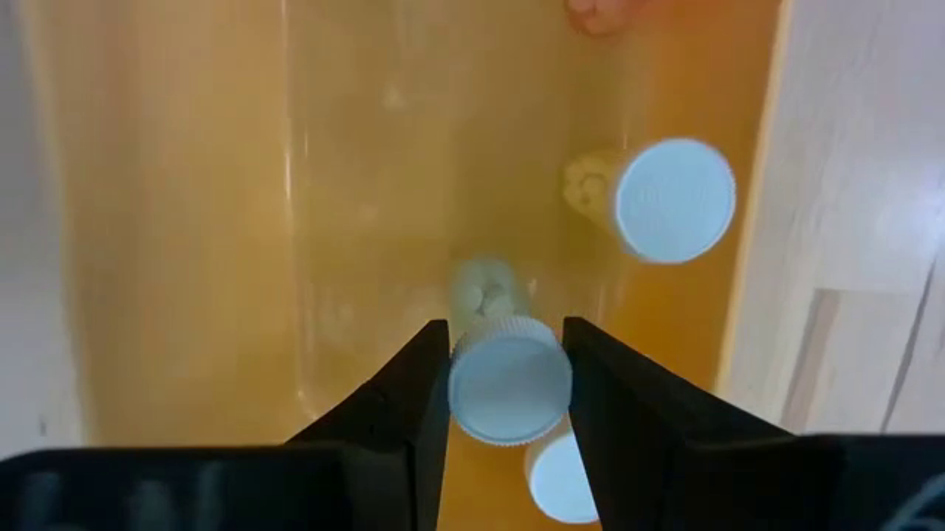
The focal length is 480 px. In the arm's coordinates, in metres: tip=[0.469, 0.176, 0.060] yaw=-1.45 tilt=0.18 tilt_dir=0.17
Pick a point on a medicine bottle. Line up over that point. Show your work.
Medicine bottle: pixel (508, 387)
Going straight down, the gripper lands at: (517, 343)
Gap right in the picture ≈ -0.002 m
Gap up in the picture ≈ -0.004 m
Picture right, in the arm's axes = (cos(yaw), sin(yaw)) = (cos(-1.45), sin(-1.45)) = (0.121, -0.993)
Picture up, in the arm's axes = (-sin(yaw), cos(yaw)) = (0.993, 0.121)
Move = gap right × picture right + gap up × picture up = -0.002 × (0.121, -0.993) + (-0.004) × (0.993, 0.121) = (-0.004, 0.002) m
Goal = tip + move = (0.469, 0.176) + (-0.004, 0.002) = (0.465, 0.178) m
Length of the move = √((-0.004)² + 0.002²) = 0.004 m
Already lined up (within 0.02 m)? 0.004 < 0.02, so yes
